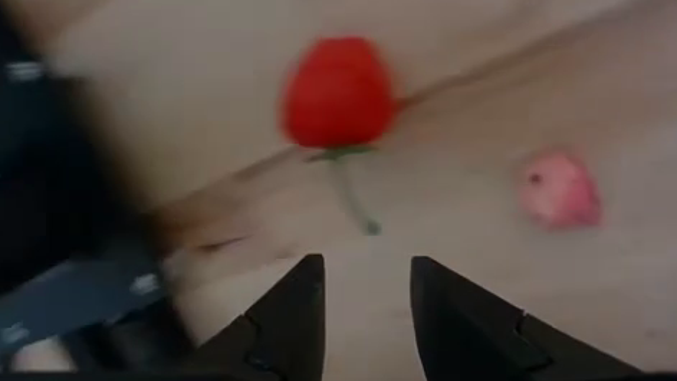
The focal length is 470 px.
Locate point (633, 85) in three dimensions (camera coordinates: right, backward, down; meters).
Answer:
(0.098, -0.158, -0.035)

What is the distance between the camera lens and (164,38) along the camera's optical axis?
200 millimetres

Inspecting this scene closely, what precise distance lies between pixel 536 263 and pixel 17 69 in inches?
9.12

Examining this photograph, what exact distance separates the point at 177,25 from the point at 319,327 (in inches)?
6.33

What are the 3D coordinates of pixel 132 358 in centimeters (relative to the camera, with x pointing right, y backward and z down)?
(-10.8, -23.8, 8.8)

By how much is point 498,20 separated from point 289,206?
0.111 meters

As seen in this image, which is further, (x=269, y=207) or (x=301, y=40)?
(x=269, y=207)

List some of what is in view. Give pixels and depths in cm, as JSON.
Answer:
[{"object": "thin stem", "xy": [352, 199], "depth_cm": 19.9}]

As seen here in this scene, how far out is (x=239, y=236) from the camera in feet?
0.728

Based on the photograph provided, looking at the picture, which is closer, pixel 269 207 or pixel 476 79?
pixel 476 79

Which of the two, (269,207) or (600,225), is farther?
(269,207)

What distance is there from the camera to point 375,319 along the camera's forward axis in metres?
0.214

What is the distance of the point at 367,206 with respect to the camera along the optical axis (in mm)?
198

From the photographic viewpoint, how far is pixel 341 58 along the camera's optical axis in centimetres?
16.2

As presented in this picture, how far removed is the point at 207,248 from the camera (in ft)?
0.751

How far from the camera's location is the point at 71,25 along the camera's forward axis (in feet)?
0.695

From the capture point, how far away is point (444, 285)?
0.286ft

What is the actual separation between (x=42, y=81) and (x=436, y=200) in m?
0.175
